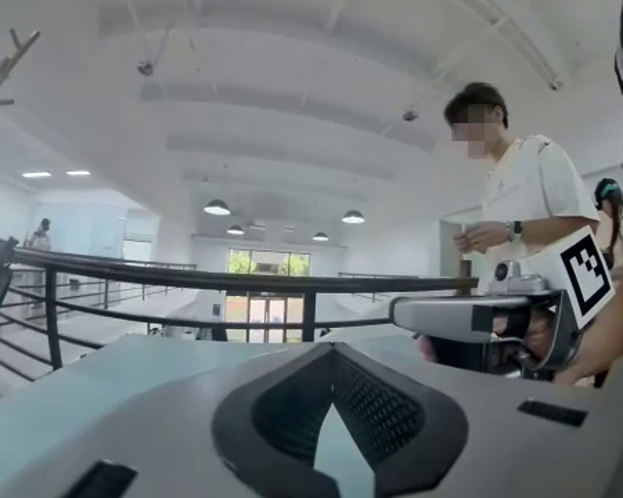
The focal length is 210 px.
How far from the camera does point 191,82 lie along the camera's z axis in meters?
2.600

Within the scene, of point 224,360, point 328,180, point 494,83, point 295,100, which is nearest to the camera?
point 224,360

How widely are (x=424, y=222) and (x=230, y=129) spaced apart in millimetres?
4697

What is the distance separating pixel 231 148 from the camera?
439.6cm

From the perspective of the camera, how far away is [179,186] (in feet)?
16.488

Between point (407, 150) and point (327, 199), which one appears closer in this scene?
point (407, 150)

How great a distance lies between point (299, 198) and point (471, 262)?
15.909 ft

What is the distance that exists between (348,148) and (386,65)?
2176 millimetres

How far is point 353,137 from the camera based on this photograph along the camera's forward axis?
394.4 cm

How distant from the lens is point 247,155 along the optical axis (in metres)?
4.456

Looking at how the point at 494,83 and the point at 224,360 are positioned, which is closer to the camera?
the point at 224,360

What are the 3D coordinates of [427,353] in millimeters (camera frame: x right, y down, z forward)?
(106, 99, 169)

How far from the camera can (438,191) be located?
155.47 inches

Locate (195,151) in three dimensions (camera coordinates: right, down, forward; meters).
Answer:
(-2.668, -2.188, 4.227)

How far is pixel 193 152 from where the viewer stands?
4247 millimetres

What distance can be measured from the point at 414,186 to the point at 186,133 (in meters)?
5.276

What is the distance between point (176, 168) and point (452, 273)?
6.951 metres

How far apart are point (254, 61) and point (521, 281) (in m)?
3.616

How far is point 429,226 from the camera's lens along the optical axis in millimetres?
4383

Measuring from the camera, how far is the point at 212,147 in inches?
168.08

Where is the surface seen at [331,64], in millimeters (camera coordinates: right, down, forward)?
(234, -2569, 2308)

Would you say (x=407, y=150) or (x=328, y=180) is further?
(x=328, y=180)

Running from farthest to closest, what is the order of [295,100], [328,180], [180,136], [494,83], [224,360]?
[328,180] → [180,136] → [295,100] → [494,83] → [224,360]
